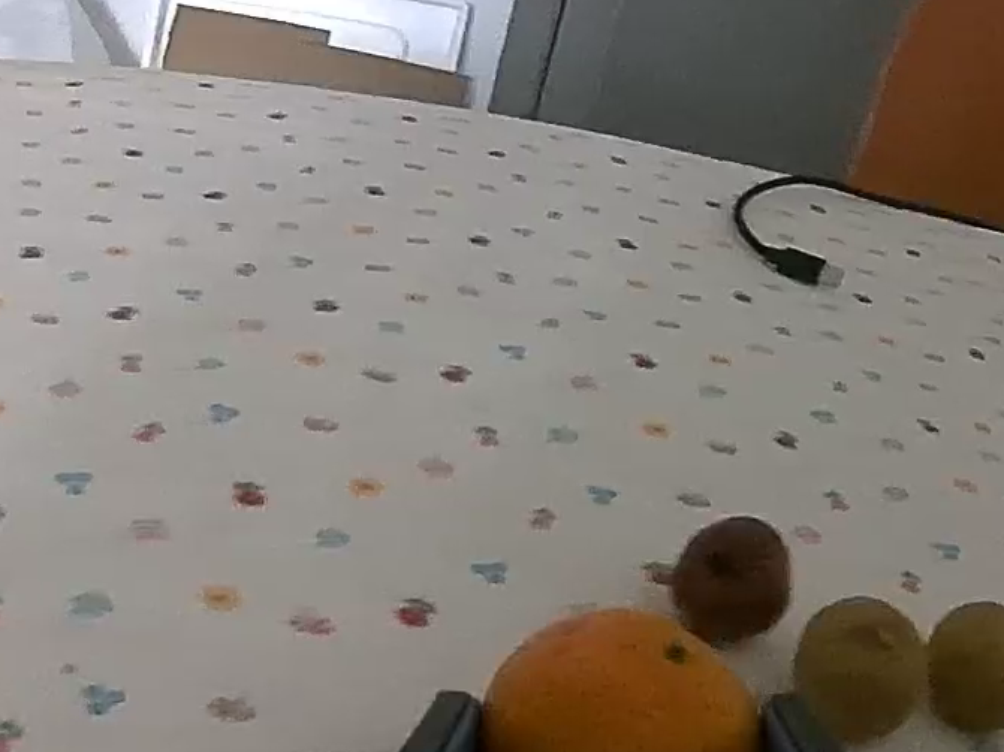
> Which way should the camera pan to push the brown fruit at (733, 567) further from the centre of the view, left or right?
left
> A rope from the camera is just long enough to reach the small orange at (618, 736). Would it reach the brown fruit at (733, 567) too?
no
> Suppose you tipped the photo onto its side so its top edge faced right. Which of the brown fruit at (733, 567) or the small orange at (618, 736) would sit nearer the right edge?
the brown fruit
